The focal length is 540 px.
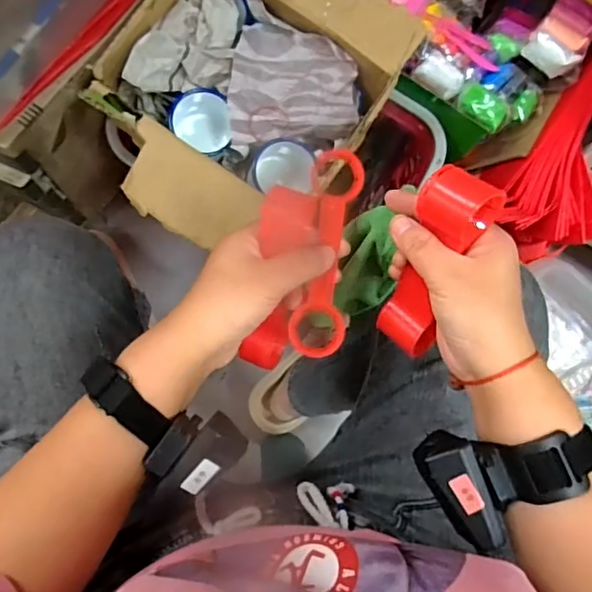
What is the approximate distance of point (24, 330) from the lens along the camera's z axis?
41.7cm

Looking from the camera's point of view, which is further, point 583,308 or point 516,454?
point 583,308

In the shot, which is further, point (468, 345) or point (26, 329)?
point (26, 329)

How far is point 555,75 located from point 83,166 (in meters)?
0.66

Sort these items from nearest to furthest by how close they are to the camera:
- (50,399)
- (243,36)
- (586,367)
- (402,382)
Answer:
(50,399) < (402,382) < (243,36) < (586,367)

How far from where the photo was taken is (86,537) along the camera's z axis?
0.31 metres

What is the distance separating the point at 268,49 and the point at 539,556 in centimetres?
54.5

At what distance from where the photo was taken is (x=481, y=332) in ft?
1.12

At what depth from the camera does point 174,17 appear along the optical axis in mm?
592

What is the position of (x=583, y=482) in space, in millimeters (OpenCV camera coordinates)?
(165, 107, 326)

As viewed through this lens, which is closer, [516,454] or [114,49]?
[516,454]

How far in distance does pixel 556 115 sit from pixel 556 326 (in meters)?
0.31

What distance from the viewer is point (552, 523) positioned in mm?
333

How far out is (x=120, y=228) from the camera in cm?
92.5

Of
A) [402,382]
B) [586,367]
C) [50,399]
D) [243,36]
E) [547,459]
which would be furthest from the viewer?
[586,367]

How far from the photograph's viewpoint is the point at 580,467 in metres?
0.33

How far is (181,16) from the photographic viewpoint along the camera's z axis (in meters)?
0.59

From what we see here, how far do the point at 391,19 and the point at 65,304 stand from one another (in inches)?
17.29

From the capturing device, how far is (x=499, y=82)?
0.73m

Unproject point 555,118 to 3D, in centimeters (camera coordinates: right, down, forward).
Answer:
(33.3, -23.0, 71.4)

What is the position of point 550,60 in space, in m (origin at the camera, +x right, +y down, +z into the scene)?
(0.326, -0.304, 0.710)

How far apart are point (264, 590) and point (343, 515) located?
0.18 metres

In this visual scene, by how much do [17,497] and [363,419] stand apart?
314 mm
